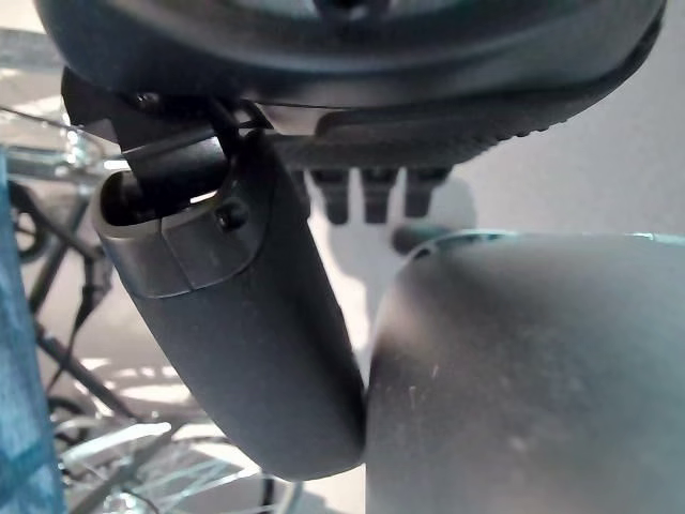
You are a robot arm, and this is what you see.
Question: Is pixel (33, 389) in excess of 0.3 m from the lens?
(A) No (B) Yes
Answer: (B)

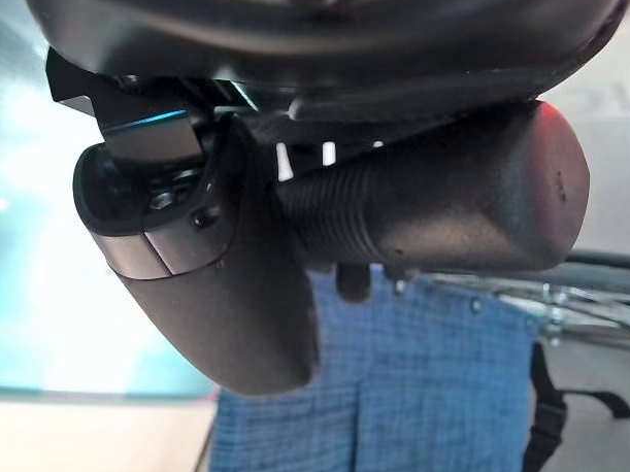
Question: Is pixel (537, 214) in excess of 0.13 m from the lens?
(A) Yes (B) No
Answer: (B)

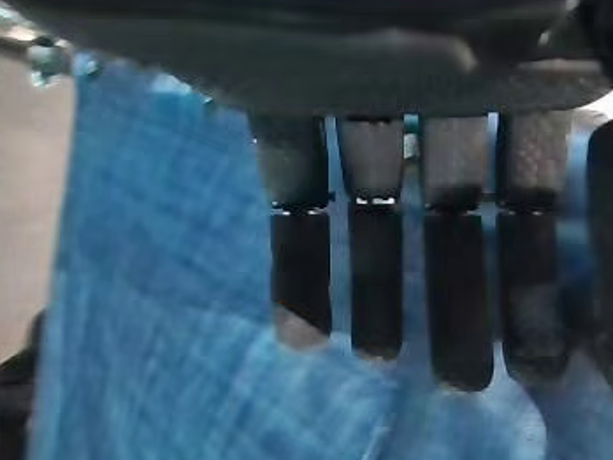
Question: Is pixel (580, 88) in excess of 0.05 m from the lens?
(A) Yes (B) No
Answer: (A)

